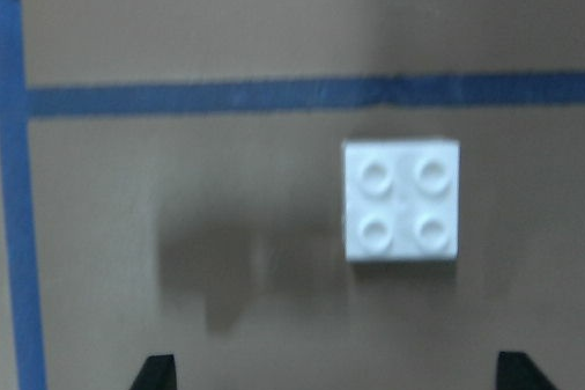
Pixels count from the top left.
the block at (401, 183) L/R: Right.
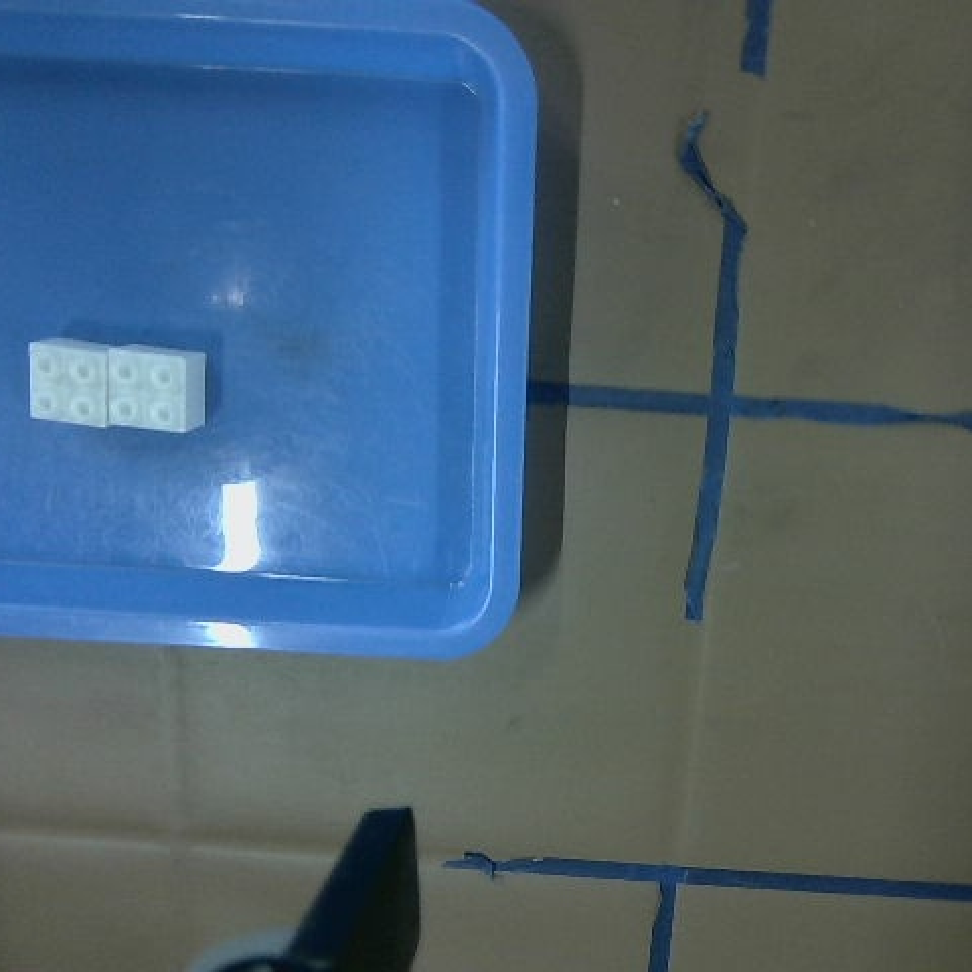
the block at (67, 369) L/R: Left.
